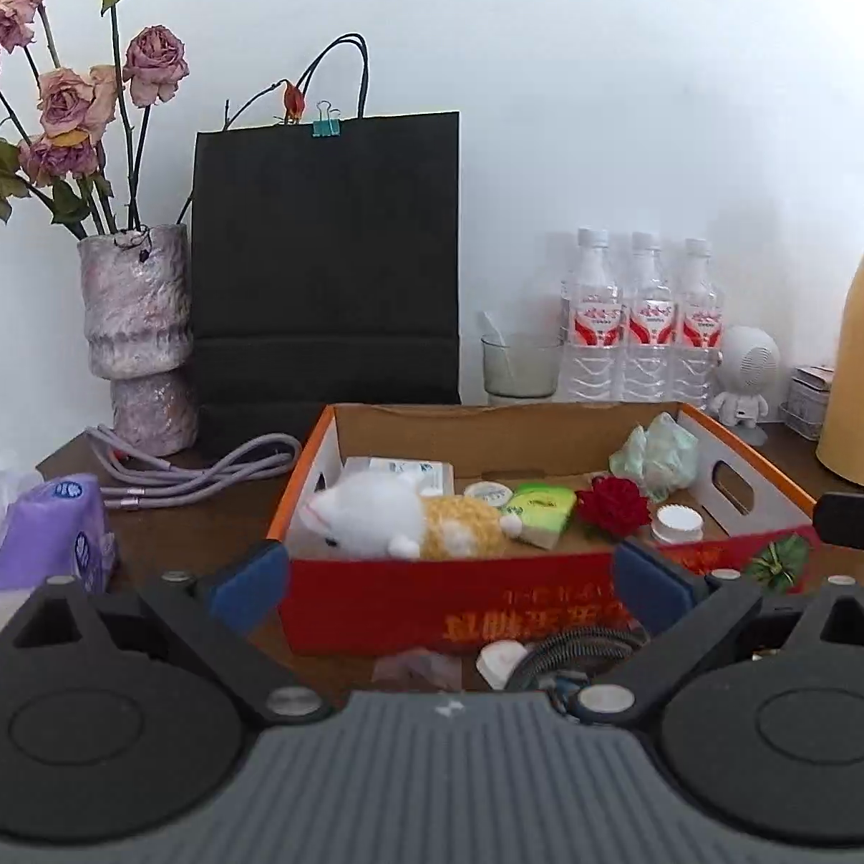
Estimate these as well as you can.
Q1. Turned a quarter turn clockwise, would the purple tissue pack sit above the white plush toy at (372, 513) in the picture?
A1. yes

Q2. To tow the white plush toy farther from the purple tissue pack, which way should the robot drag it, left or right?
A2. right

